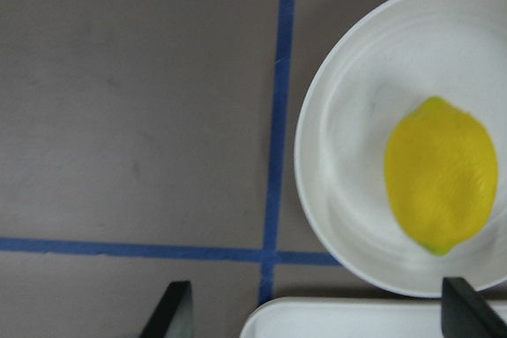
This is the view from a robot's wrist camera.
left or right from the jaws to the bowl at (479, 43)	Right
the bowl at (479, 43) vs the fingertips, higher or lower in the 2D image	Higher
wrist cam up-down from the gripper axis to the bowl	10.8 cm up
